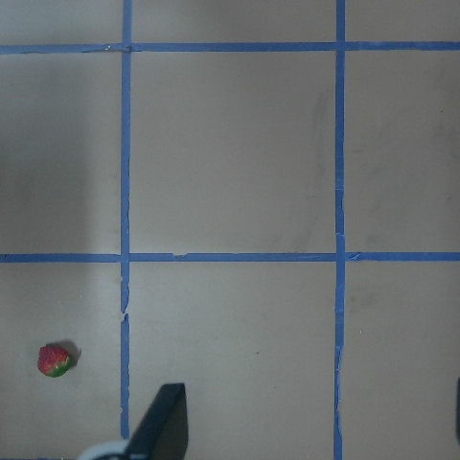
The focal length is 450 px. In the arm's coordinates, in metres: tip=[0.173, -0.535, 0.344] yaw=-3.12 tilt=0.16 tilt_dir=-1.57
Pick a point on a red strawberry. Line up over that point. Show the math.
Red strawberry: pixel (55, 358)
Spot straight below the gripper: (299, 298)
Offset right in the image ≈ -0.268 m
Offset up in the image ≈ -0.059 m
Image right, in the arm's axes = (cos(yaw), sin(yaw)) = (cos(-3.12), sin(-3.12)) = (-1.000, -0.022)
Image up, in the arm's axes = (-sin(yaw), cos(yaw)) = (0.022, -1.000)
Move = offset right × image right + offset up × image up = -0.268 × (-1.000, -0.022) + (-0.059) × (0.022, -1.000) = (0.267, 0.065) m
Goal = tip + move = (0.173, -0.535) + (0.267, 0.065) = (0.440, -0.470) m
Length of the move = √(0.267² + 0.065²) = 0.275 m
Lined up before moving (within 0.02 m)? 0.275 ≥ 0.02, so no
